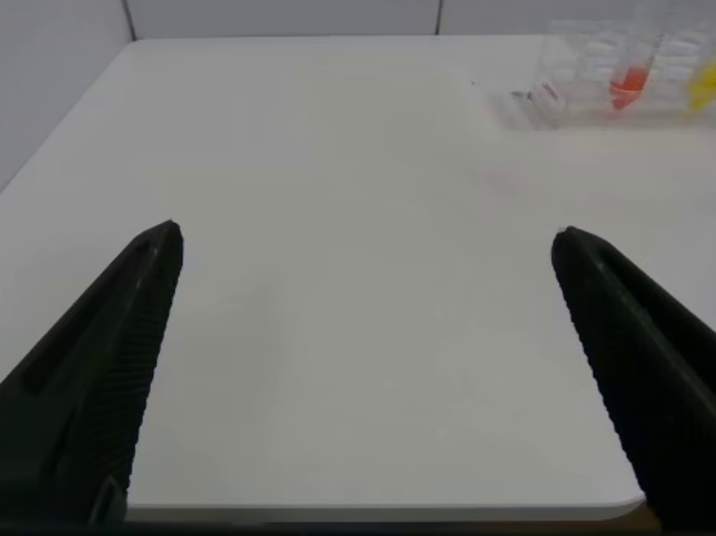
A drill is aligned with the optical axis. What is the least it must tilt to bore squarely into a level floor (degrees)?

About 45°.

